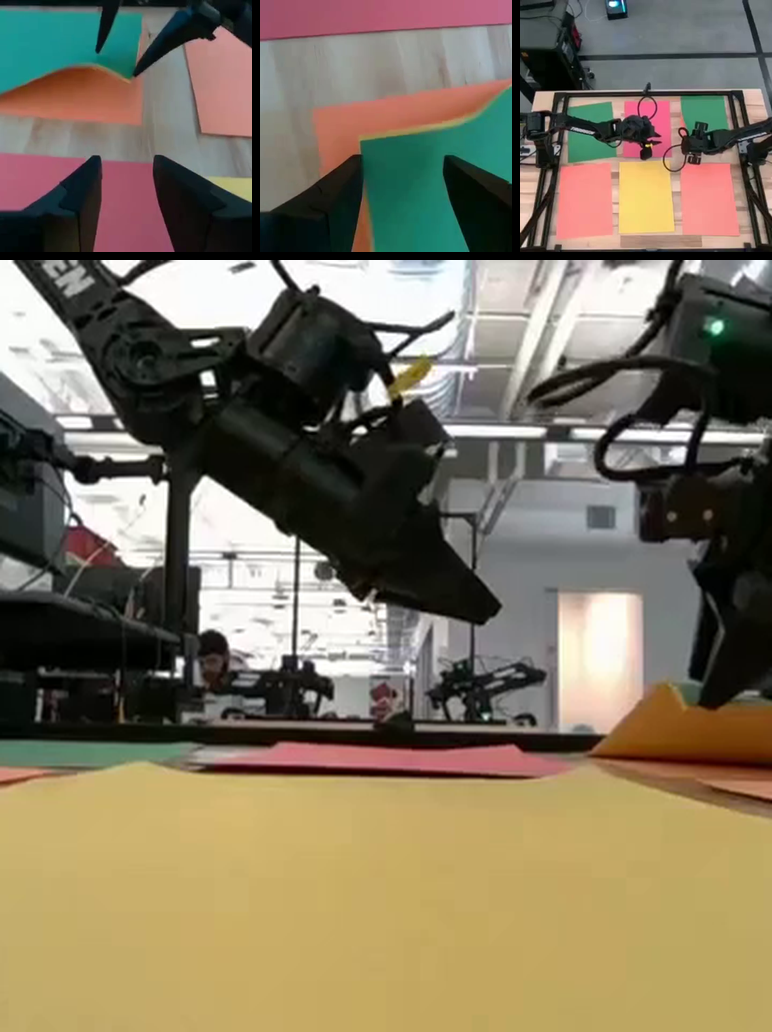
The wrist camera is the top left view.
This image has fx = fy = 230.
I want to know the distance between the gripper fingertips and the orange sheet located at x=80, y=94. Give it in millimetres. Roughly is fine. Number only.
182
